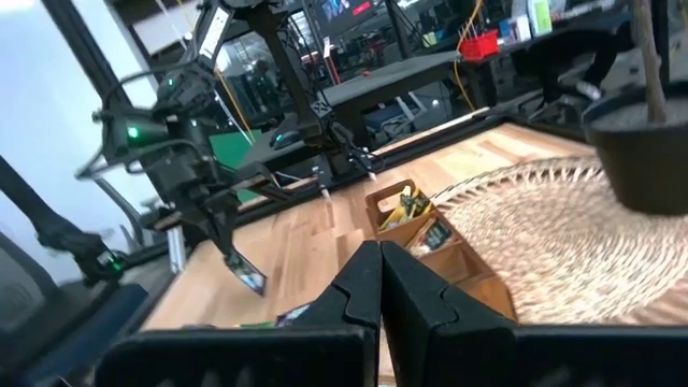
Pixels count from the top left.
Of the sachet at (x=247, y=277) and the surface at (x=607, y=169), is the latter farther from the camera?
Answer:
No.
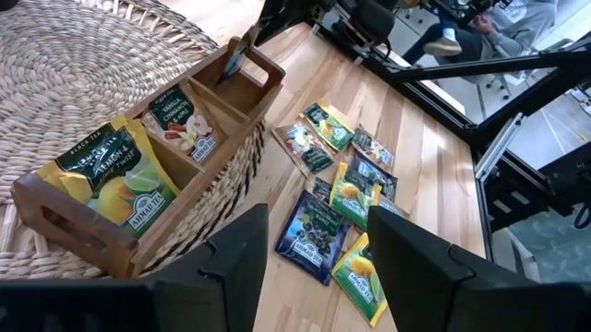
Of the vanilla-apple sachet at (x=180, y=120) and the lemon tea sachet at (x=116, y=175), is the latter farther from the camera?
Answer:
No.
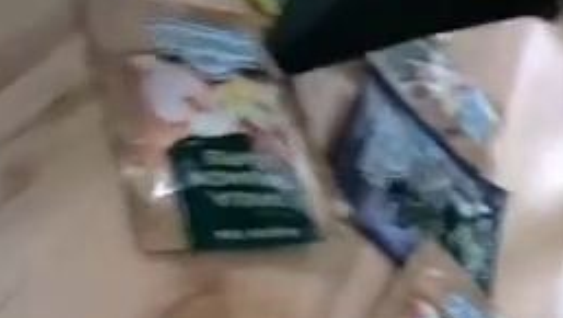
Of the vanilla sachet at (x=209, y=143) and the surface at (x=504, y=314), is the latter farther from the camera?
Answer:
Yes.
